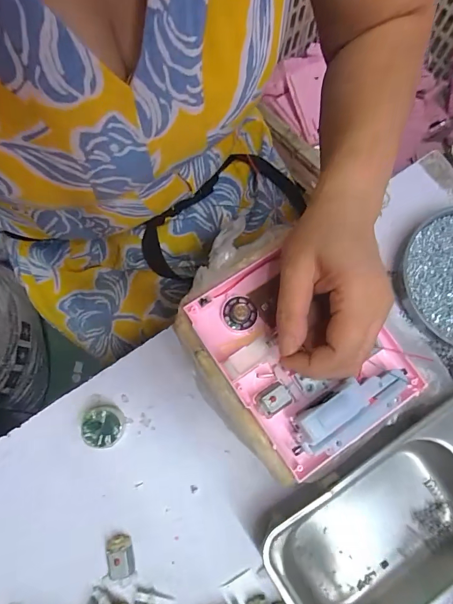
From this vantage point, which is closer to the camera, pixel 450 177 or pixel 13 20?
pixel 13 20

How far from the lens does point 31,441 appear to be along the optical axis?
303mm

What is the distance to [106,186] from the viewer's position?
0.254m

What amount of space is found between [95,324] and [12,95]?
250mm

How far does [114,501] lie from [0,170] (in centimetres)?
25.7

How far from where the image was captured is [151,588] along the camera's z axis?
0.276m

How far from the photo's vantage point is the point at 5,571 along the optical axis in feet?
0.917

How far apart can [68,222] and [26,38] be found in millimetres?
183

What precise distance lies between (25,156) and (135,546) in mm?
293

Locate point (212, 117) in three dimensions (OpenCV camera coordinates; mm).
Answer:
(-9, -124, 256)

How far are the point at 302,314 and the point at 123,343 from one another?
23.5cm

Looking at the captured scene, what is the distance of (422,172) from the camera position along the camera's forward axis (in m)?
0.384

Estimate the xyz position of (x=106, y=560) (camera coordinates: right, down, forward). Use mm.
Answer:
(-97, 209, 279)

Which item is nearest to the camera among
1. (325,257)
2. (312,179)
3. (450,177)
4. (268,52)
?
(325,257)

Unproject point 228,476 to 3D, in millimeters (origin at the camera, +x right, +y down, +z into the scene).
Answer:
(1, 150, 301)

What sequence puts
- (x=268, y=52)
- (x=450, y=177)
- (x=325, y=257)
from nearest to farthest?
(x=325, y=257) → (x=268, y=52) → (x=450, y=177)

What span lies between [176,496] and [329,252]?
0.762 ft

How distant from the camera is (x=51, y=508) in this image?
29.4 cm

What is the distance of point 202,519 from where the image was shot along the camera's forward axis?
293 millimetres

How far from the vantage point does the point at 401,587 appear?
270mm

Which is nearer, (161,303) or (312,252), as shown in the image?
(312,252)

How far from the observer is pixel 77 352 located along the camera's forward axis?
39.56 inches
